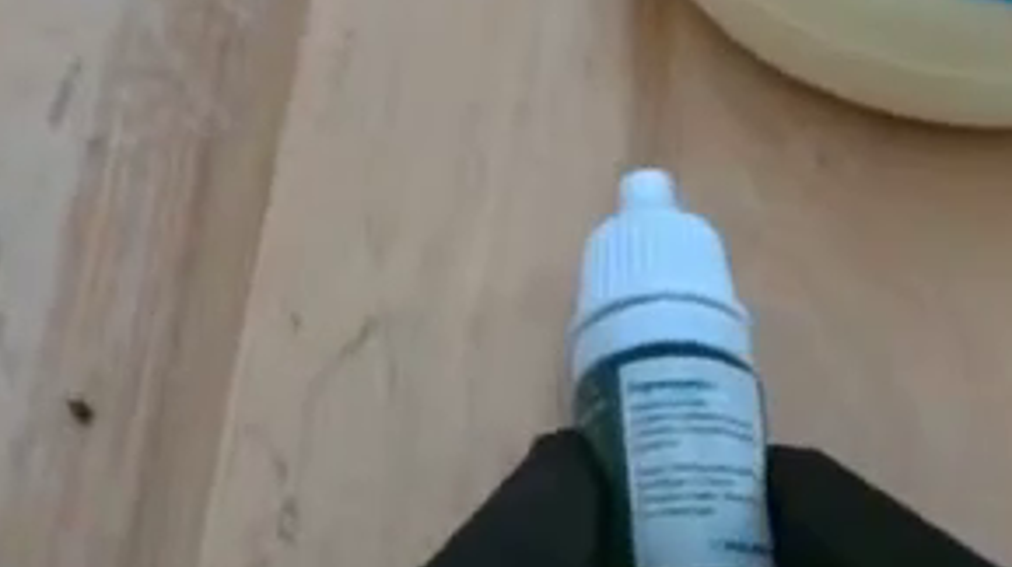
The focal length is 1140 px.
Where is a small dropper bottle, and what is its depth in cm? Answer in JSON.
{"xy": [670, 442], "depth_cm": 9.8}
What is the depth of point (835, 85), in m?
0.13
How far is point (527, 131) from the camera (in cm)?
13.3
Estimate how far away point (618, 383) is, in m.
0.10
